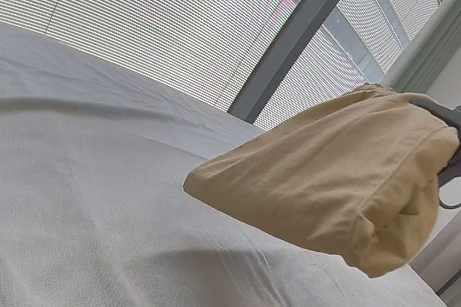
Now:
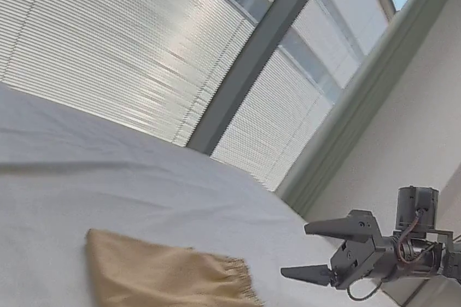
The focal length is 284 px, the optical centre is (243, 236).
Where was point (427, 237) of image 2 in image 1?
moved
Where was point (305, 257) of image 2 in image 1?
hidden
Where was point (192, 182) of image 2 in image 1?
[237, 143]
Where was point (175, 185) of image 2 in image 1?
[221, 144]
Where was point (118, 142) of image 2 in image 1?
[163, 98]
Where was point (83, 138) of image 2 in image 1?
[129, 90]
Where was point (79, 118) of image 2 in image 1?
[124, 73]
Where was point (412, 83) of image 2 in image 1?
out of view
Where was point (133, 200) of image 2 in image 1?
[181, 150]
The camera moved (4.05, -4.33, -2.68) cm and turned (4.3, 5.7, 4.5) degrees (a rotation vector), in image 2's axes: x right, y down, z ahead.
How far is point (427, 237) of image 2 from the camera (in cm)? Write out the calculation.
Same point in image 1: it moved, so can't triangulate
Depth: about 33.6 cm
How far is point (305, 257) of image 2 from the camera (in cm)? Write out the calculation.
Same point in image 1: hidden, so can't triangulate
Depth: about 92.1 cm
